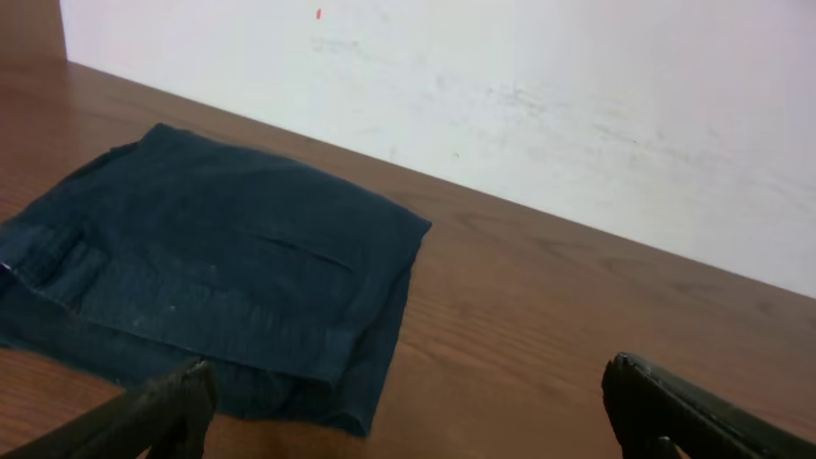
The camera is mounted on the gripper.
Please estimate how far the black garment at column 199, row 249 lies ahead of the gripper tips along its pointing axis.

18 centimeters

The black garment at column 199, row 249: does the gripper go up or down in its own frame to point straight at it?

Down

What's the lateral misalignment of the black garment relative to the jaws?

Left 14 centimeters

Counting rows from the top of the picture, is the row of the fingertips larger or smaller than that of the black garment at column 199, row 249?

Larger

